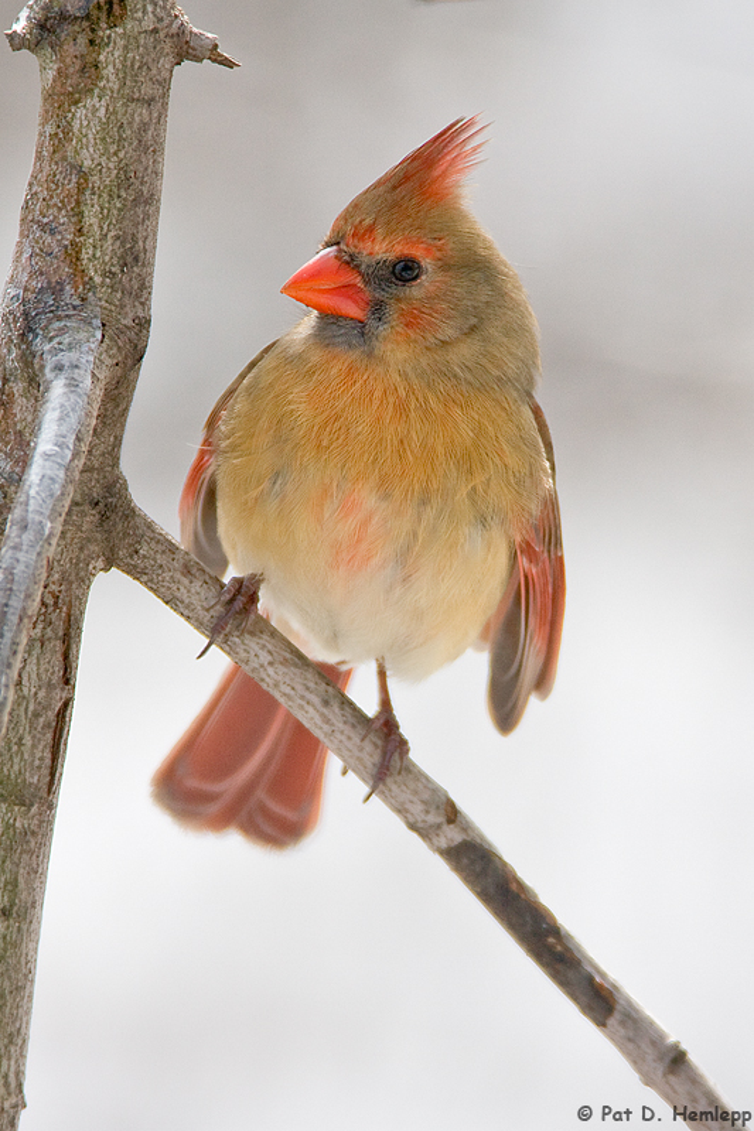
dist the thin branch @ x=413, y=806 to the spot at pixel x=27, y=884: 9.7 cm
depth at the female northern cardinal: 41.9 cm
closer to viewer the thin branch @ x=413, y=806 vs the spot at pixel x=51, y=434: the spot at pixel x=51, y=434
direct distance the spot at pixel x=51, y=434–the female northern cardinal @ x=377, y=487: 14.3 cm
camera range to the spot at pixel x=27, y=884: 31.7 cm
